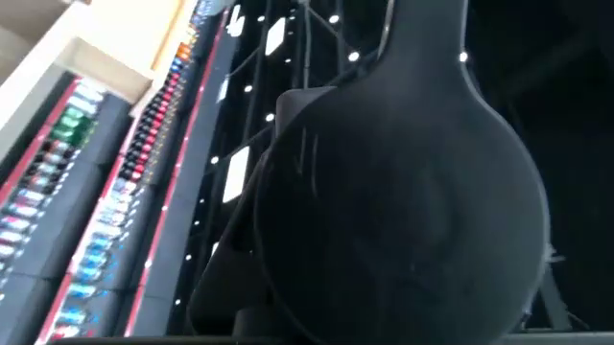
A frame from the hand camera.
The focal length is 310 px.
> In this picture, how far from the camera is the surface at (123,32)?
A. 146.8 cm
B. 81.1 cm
B. 81.1 cm
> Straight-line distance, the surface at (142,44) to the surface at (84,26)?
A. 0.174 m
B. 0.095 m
A. 0.174 m
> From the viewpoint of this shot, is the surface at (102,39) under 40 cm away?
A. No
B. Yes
A. No
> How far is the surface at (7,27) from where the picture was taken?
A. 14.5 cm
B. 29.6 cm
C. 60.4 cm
C. 60.4 cm
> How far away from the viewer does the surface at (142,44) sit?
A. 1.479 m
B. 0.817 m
B. 0.817 m
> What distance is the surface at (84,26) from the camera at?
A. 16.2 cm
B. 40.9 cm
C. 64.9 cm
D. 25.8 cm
C. 64.9 cm
